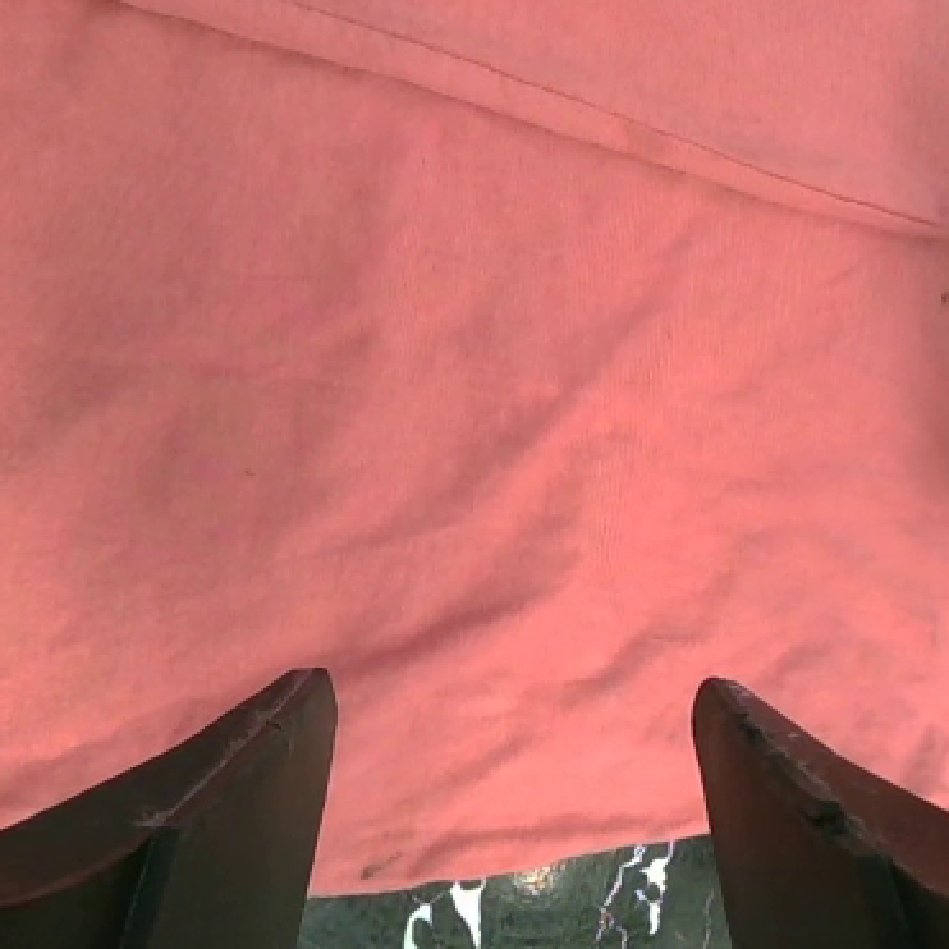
(1) How far should you strafe to line up with the coral cloth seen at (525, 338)? In mm, please. Count right as positive.
Solution: 1
(2) Tell me how much farther the gripper must advance to line up with the coral cloth. In mm, please.
Solution: 128
